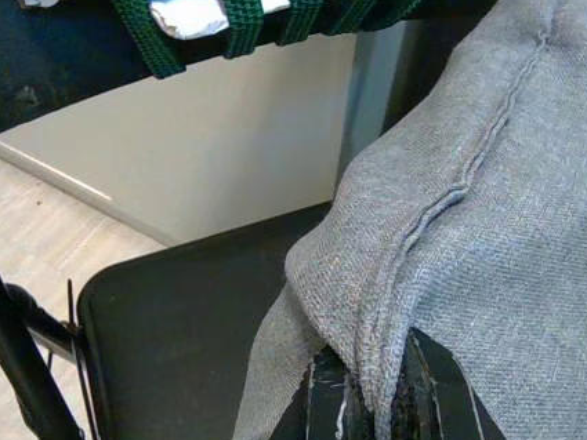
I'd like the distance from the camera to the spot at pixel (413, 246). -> Its depth is about 0.113 m.
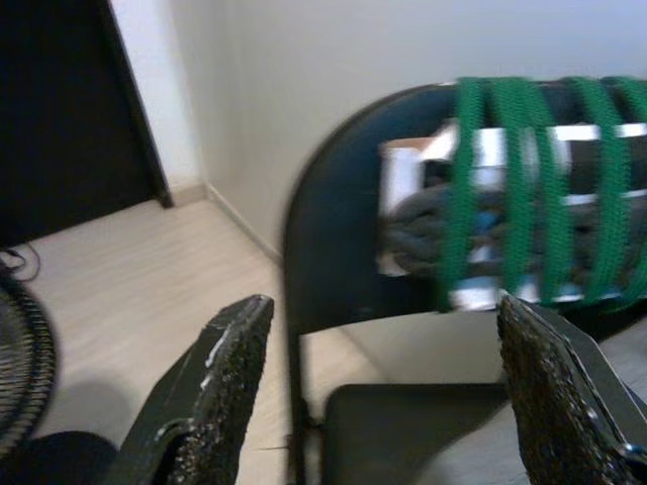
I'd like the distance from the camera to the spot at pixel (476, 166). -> Its depth is about 0.266 m.
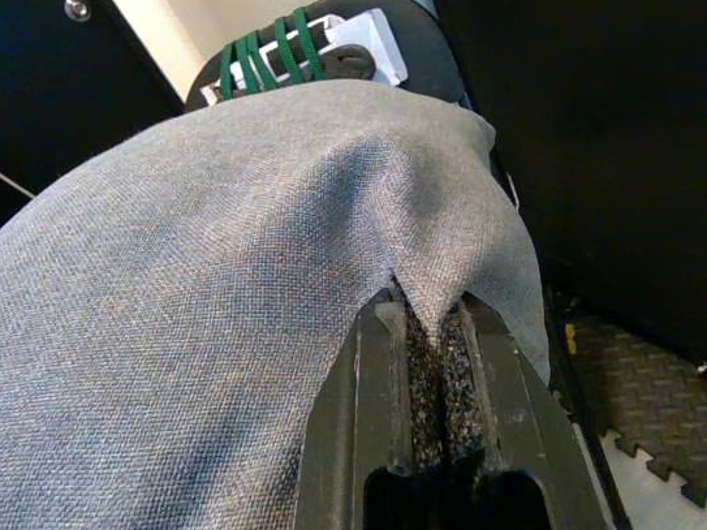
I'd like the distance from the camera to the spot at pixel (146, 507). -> Its depth is about 0.085 m.
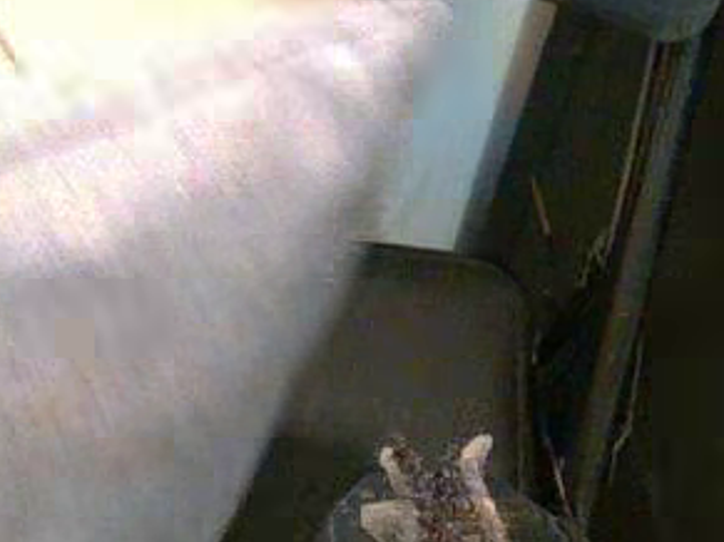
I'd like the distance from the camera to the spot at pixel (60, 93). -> Its depth is about 0.200 m.
